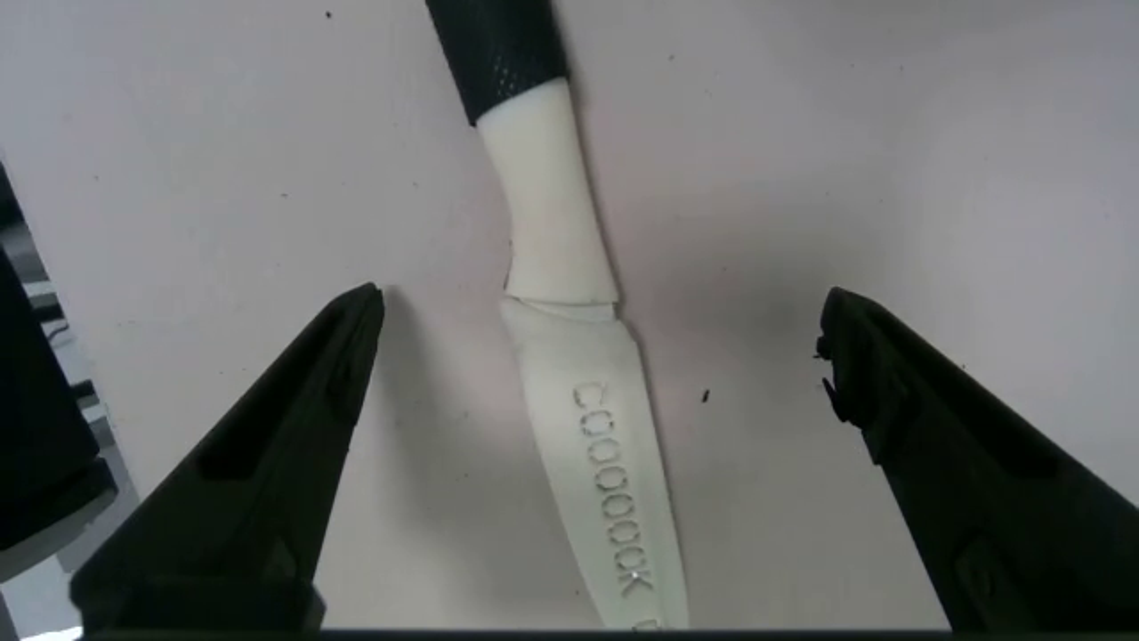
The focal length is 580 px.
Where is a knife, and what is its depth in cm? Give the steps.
Pixel: (575, 348)
Edges: (508, 326), (617, 298)
Apparent size = sqrt((617 - 508)^2 + (326 - 298)^2) = 113 px
Physical size: about 2.4 cm
Distance from the camera = focal length * physical size / apparent size = 580 * 2.4 / 113 = 12.3 cm
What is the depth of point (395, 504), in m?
0.14
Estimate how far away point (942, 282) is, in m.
0.12
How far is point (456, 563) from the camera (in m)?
0.14
